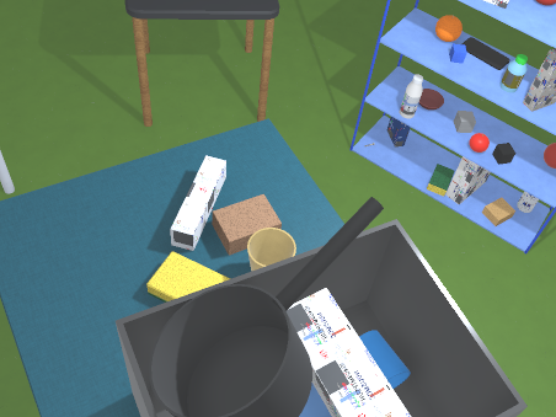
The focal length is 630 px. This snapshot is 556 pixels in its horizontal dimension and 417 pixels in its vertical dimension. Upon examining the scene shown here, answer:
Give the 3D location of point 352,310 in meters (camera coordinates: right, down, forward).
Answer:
(0.124, 0.170, 1.044)

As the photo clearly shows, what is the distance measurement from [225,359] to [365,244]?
0.818 feet

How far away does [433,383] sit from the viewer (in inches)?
36.34

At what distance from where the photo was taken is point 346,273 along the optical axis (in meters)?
0.939

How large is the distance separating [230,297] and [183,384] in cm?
12.4

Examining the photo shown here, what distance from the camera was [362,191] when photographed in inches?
80.98

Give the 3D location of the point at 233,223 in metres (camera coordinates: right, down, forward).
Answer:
(-0.075, 0.025, 1.086)

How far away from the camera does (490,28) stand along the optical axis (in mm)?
2691

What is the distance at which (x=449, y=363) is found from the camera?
862mm

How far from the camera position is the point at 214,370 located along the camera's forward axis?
2.677 ft

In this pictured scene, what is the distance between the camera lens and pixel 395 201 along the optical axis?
2.043 metres

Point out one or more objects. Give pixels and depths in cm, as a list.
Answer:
- cup (270,247): 106.6 cm
- box (198,203): 109.8 cm

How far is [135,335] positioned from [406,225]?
1.326 metres

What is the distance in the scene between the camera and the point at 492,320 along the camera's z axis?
1.797m
